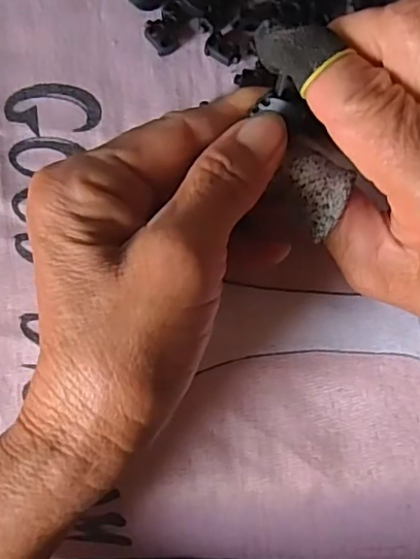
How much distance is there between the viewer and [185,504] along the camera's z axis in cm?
23.8

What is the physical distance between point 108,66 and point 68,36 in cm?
2.3

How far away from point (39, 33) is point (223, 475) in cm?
20.1

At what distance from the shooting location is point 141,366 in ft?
0.537

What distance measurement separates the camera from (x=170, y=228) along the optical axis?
16.7cm

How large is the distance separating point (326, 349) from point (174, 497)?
83 millimetres

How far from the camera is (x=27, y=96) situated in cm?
25.1

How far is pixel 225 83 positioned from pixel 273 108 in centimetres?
6.8

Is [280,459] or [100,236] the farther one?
[280,459]

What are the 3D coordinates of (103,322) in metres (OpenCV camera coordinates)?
(-0.030, 0.011, 0.165)

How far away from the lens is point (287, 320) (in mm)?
245

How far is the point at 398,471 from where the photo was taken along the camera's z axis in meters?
0.240

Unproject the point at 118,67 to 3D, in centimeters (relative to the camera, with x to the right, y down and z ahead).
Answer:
(-4.0, -9.2, 25.4)

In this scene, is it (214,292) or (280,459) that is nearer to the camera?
(214,292)

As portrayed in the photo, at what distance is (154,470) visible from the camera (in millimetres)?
235

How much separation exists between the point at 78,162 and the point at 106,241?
0.094 ft

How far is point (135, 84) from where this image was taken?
9.98 inches

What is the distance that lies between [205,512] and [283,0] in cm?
21.2

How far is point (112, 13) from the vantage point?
10.07 inches

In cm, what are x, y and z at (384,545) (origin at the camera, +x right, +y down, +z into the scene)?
(7.1, 10.9, 25.9)
